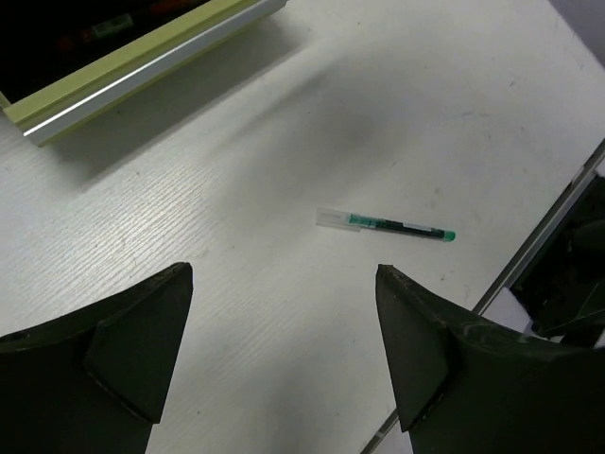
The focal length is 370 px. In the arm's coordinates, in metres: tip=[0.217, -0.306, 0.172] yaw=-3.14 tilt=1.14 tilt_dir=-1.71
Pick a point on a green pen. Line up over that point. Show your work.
Green pen: pixel (331, 218)
Going straight down, the gripper lands at: (230, 296)
Offset right in the picture ≈ 0.086 m
Offset up in the picture ≈ 0.072 m
Picture right, in the arm's axes = (cos(yaw), sin(yaw)) = (cos(-3.14), sin(-3.14)) = (-1.000, -0.002)
Picture up, in the arm's axes = (-sin(yaw), cos(yaw)) = (0.002, -1.000)
Move = offset right × picture right + offset up × picture up = 0.086 × (-1.000, -0.002) + 0.072 × (0.002, -1.000) = (-0.086, -0.072) m
Target = tip + move = (0.217, -0.306) + (-0.086, -0.072) = (0.131, -0.378) m
Length of the move = √((-0.086)² + (-0.072)²) = 0.112 m
Lined up already (within 0.02 m)? 0.112 ≥ 0.02, so no
